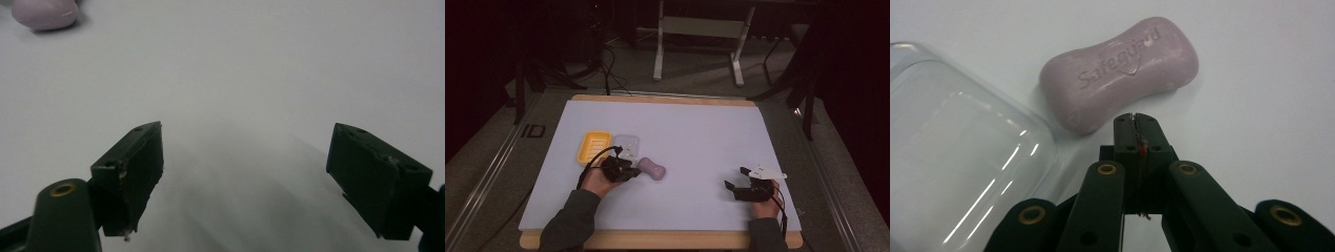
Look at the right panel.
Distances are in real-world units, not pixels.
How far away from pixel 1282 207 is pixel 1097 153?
0.312ft

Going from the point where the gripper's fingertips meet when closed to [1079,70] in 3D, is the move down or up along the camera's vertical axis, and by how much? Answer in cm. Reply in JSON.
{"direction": "up", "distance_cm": 3.7}

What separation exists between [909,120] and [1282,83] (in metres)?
0.247

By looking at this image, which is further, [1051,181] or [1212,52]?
[1212,52]

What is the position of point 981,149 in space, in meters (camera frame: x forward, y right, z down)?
(0.137, -0.079, 0.014)

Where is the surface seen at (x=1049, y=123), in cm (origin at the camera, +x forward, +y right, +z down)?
(14.4, -4.0, -0.2)

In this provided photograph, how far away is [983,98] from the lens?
0.149m

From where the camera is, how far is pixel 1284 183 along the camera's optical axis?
133mm

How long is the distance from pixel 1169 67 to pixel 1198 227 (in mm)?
95

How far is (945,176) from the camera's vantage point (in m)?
0.131

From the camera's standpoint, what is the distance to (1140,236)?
0.405 feet

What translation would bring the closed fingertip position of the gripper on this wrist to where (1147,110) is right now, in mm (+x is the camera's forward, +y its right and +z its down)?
(34, 13, -18)

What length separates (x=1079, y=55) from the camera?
127mm

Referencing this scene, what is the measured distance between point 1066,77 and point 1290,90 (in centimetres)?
14.9

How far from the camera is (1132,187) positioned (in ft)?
0.266

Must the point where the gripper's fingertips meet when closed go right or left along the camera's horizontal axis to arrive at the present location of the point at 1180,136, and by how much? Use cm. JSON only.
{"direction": "right", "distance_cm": 3.3}

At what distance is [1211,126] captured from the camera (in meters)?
0.145

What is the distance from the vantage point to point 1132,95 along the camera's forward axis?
130 mm

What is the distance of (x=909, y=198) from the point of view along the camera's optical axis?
0.127 m

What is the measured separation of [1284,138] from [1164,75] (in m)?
0.087

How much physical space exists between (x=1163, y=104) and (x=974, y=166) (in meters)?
0.122

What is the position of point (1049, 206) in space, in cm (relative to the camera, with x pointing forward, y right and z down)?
(6.1, -1.7, 2.1)

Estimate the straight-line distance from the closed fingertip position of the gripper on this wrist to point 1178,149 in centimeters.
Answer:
4.0
